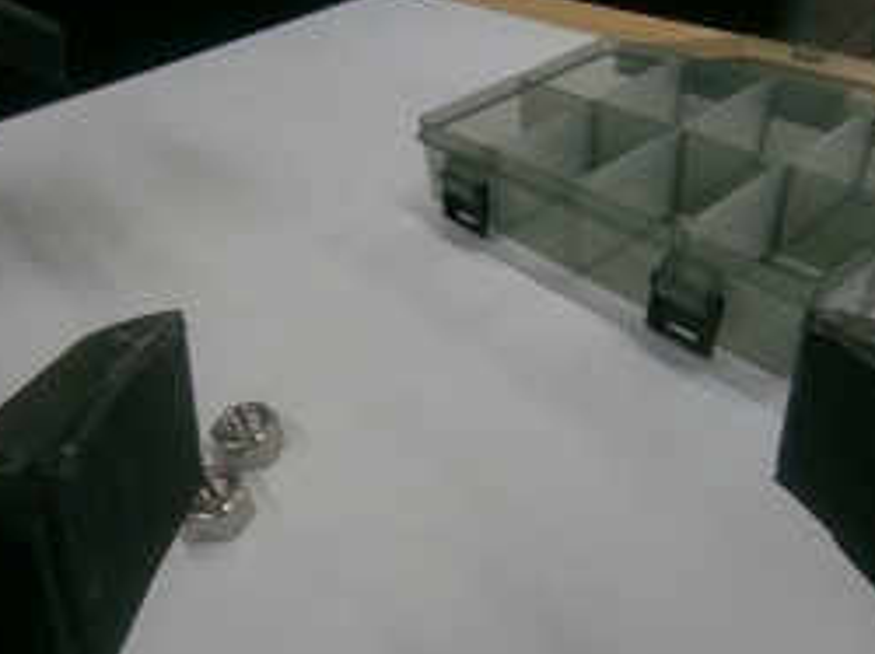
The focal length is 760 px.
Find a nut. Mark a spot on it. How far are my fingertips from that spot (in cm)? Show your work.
Where the fingertips would meet: pixel (496, 418), depth: about 11.2 cm
Nut: pixel (250, 435), depth: about 24.9 cm
Forward = object depth - fingertip depth = 24.9 - 11.2 = 13.7 cm
Right of the fingertips: about -7.0 cm
Down from the fingertips: about 1.4 cm
Distance = sqrt(forward^2 + right^2 + down^2) = sqrt(13.7^2 + (-7.0)^2 + 1.4^2) = 15.4 cm
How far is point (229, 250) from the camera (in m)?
0.361
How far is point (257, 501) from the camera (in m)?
0.240
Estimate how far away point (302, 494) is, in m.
0.239
